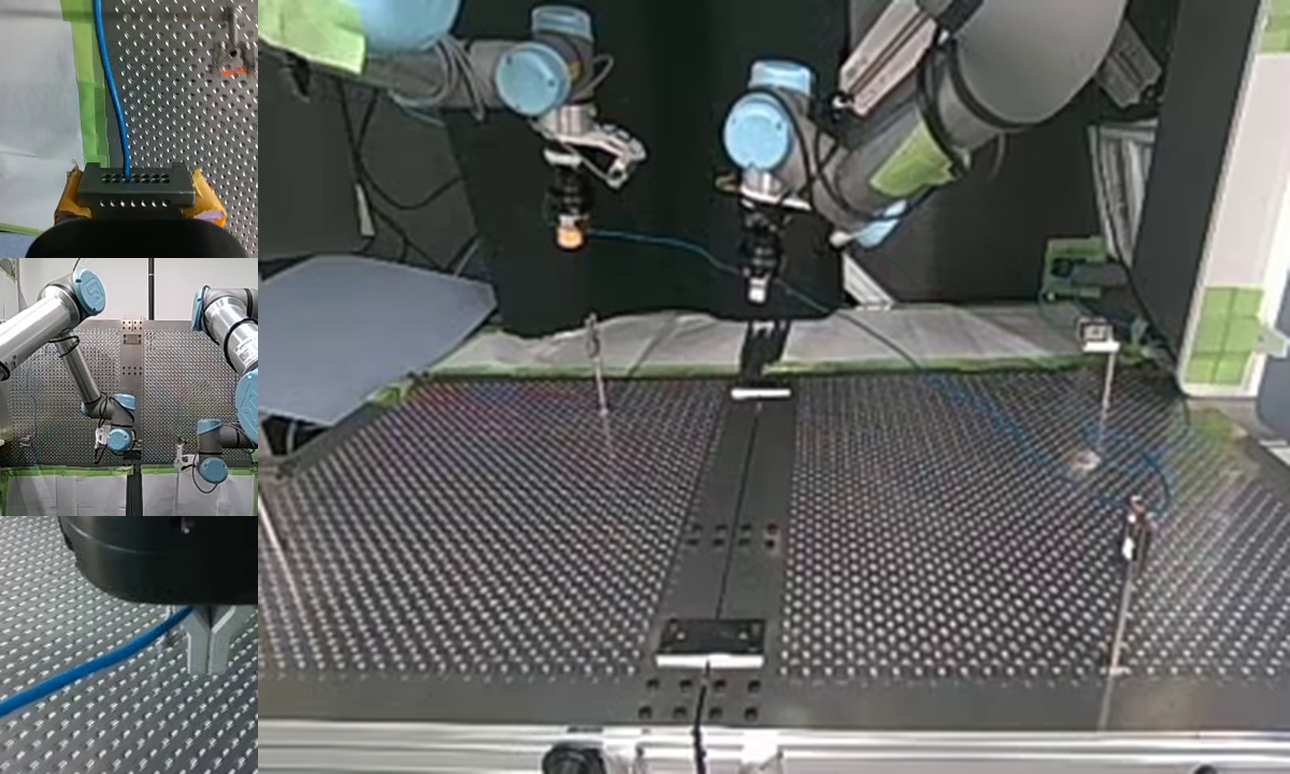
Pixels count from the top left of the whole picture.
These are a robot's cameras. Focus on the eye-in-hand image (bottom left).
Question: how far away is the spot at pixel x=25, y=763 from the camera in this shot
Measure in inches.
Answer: 14.0 in.

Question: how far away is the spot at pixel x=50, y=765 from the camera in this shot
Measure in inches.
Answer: 14.1 in.

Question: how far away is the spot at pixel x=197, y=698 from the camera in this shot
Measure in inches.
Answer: 16.9 in.

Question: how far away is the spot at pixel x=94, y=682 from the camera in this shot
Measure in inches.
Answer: 17.0 in.

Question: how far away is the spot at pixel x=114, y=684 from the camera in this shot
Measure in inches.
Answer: 17.1 in.

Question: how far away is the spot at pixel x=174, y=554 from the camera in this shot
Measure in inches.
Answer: 3.2 in.

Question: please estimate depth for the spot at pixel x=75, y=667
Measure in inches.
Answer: 16.8 in.

